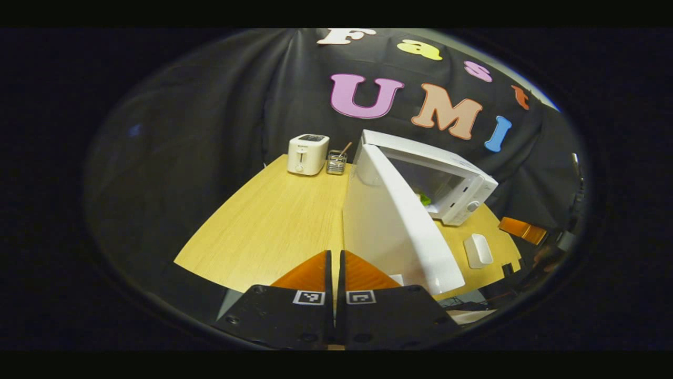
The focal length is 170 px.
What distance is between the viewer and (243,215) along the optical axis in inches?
14.70

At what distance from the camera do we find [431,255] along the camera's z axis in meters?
0.103

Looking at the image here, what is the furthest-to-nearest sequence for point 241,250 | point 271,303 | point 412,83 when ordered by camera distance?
point 412,83 → point 241,250 → point 271,303

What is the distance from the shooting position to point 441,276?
0.085 m

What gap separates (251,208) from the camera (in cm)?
40.4

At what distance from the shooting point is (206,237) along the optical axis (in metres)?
0.277

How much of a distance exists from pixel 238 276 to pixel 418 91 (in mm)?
899

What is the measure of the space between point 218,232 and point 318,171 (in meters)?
0.452

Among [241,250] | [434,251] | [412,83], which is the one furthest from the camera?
[412,83]

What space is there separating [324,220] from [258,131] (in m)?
0.599

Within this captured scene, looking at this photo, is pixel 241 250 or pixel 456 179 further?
pixel 456 179

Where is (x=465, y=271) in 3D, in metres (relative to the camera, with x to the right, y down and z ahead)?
(0.357, 0.250, 0.310)

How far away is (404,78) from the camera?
1.683 ft

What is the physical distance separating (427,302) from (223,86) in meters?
0.697

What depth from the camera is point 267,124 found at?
0.696 metres

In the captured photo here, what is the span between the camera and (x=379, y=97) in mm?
599

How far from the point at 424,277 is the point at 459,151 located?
84.6cm

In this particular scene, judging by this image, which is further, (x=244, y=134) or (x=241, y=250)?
(x=244, y=134)

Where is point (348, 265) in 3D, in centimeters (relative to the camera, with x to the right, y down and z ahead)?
(0.9, 6.3, 11.5)

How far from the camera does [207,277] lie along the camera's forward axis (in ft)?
0.660

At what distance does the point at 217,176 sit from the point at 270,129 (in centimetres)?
36.0

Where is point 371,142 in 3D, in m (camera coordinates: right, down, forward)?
(0.078, -0.123, 0.350)

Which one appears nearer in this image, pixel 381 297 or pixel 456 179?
pixel 381 297
